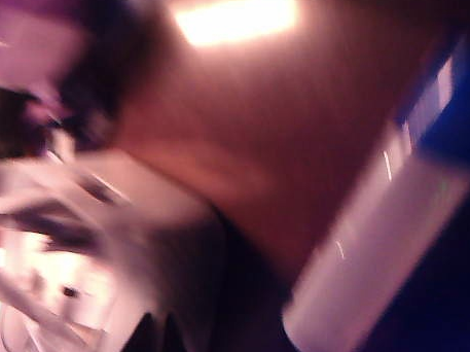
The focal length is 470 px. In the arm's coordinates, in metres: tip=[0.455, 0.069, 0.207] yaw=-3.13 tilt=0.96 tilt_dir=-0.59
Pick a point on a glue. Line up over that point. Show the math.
Glue: pixel (381, 254)
Where the gripper would land: (435, 231)
Offset right in the image ≈ -0.017 m
Offset up in the image ≈ -0.012 m
Image right, in the arm's axes = (cos(yaw), sin(yaw)) = (cos(-3.13), sin(-3.13)) = (-1.000, -0.012)
Image up, in the arm's axes = (-sin(yaw), cos(yaw)) = (0.012, -1.000)
Move = offset right × image right + offset up × image up = -0.017 × (-1.000, -0.012) + (-0.012) × (0.012, -1.000) = (0.017, 0.012) m
Target = tip + move = (0.455, 0.069) + (0.017, 0.012) = (0.472, 0.081) m
Distance to move = √(0.017² + 0.012²) = 0.021 m
Lined up already (within 0.02 m)? 0.021 ≥ 0.02, so no
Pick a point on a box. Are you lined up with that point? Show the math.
Box: pixel (175, 245)
Where the gripper would land: (435, 231)
Offset right in the image ≈ -0.134 m
Offset up in the image ≈ -0.034 m
Image right, in the arm's axes = (cos(yaw), sin(yaw)) = (cos(-3.13), sin(-3.13)) = (-1.000, -0.012)
Image up, in the arm's axes = (-sin(yaw), cos(yaw)) = (0.012, -1.000)
Move = offset right × image right + offset up × image up = -0.134 × (-1.000, -0.012) + (-0.034) × (0.012, -1.000) = (0.134, 0.036) m
Target = tip + move = (0.455, 0.069) + (0.134, 0.036) = (0.589, 0.105) m
Distance to move = √(0.134² + 0.036²) = 0.139 m
Lined up (within 0.02 m)? 0.139 ≥ 0.02, so no
